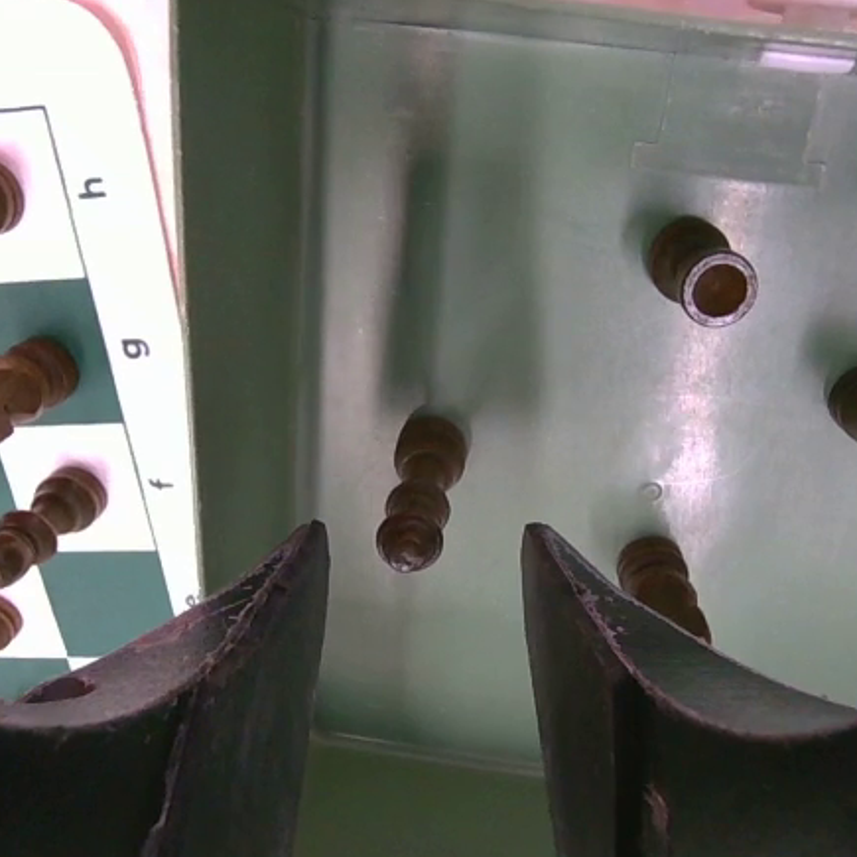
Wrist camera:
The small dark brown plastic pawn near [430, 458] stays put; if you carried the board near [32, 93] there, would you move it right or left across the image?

Right

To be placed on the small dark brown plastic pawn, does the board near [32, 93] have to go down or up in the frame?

Down

